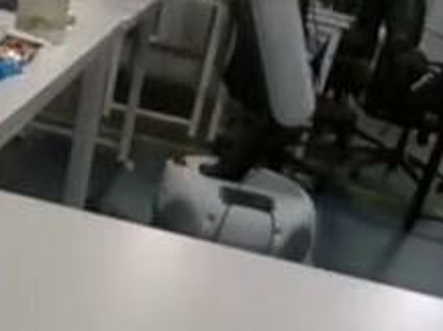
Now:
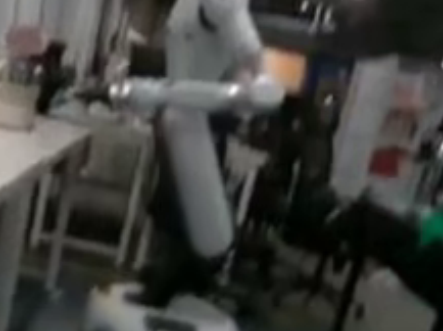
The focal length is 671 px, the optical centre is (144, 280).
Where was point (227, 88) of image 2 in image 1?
out of view
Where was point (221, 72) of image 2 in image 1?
out of view
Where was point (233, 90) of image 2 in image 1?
out of view
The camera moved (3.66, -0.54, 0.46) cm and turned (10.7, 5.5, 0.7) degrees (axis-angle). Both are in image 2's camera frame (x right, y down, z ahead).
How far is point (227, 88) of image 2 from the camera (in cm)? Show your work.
Match in image 1: out of view, so can't triangulate
Depth by eye ≈ 176.0 cm
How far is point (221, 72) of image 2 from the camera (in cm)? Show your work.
Match in image 1: out of view, so can't triangulate
Depth by eye ≈ 181.9 cm
